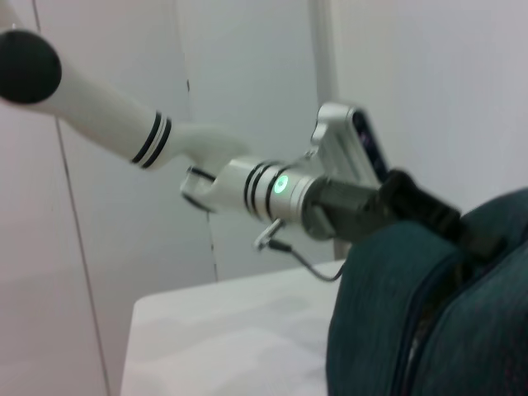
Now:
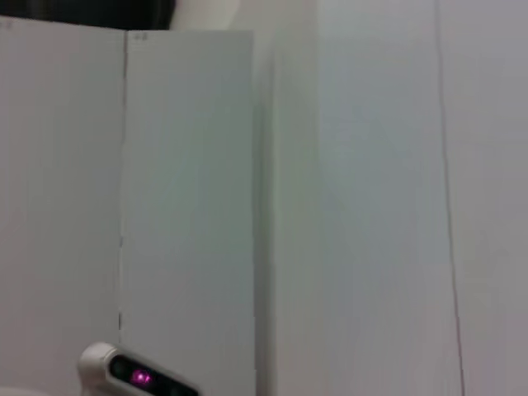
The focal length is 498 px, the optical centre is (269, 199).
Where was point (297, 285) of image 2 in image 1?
[368, 78]
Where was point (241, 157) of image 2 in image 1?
out of view
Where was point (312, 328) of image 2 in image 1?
[387, 114]
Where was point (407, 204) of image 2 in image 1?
out of view
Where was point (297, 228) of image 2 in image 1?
[364, 21]
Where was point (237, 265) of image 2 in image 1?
[301, 76]
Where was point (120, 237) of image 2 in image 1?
[185, 61]
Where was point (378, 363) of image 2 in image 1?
[459, 123]
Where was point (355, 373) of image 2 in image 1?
[435, 139]
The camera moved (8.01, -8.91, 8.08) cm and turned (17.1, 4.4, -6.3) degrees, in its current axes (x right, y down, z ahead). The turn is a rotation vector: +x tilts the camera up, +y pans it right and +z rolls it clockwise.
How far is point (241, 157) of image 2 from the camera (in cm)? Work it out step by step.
In image 1: out of view, so can't triangulate
Depth ≈ 134.3 cm
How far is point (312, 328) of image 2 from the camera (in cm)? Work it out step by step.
In image 1: (387, 114)
Lens distortion: small
Without the rotation = (387, 114) rotated by (-17.1, -4.4, 6.3) degrees = (347, 275)
Disparity in y = 275 − 328 = -53 px
Pixels from centre = 275 − 199 = 76 px
Depth = (focal length × move down − pixels from centre × move ahead) ÷ disparity = (498 × (-8.91) − 76 × 8.08) ÷ (-53) = (-4437.18 − 614.08) ÷ (-53) = -5051.26 ÷ (-53) = 95.3 cm
